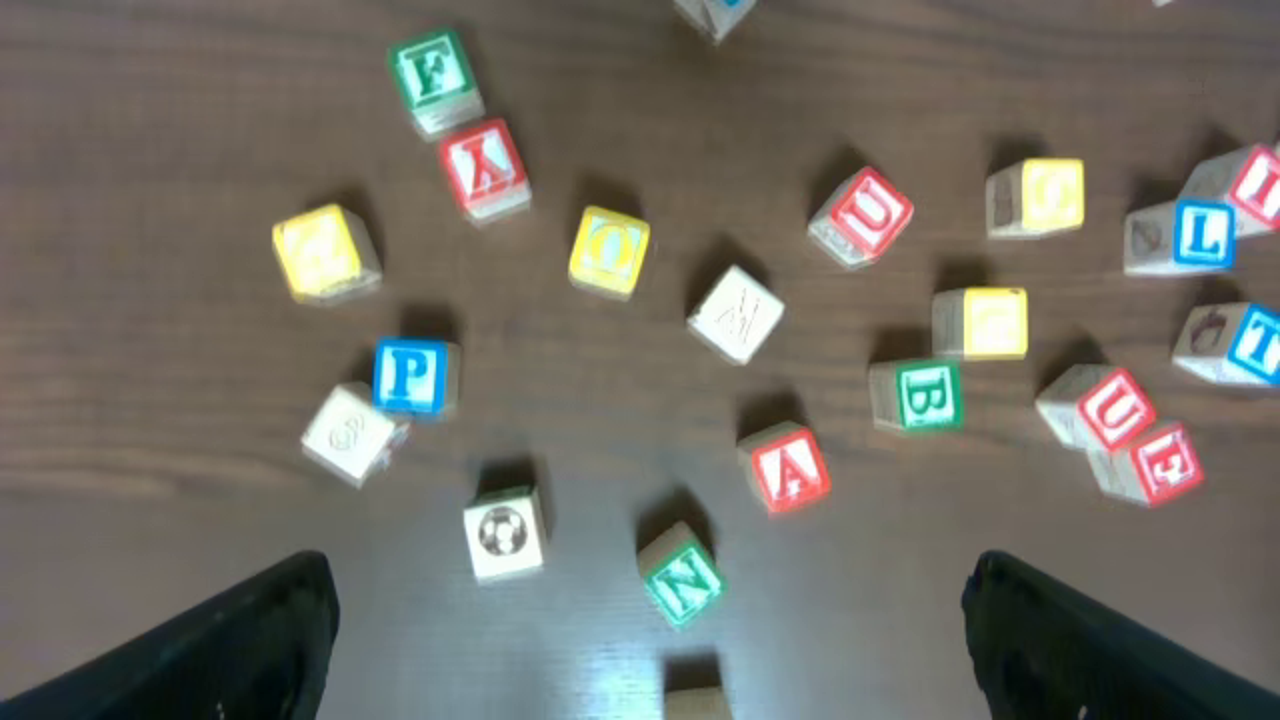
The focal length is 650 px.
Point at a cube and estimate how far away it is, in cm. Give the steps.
Location: (607, 261)
Endpoints: (576, 244), (641, 263)
Apparent size = √((641 - 576)² + (263 - 244)²) = 68 px
Physical size ≈ 2.9 cm
Depth = focal length × physical size / apparent size = 650 × 2.9 / 68 = 27.7 cm
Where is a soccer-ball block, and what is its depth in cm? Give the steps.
Location: (505, 523)
Endpoints: (498, 492), (514, 573)
Apparent size = √((514 - 498)² + (573 - 492)²) = 83 px
Physical size ≈ 3.5 cm
Depth = focal length × physical size / apparent size = 650 × 3.5 / 83 = 27.4 cm
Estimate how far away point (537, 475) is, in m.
0.311
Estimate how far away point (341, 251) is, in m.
0.274
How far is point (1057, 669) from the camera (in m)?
0.072
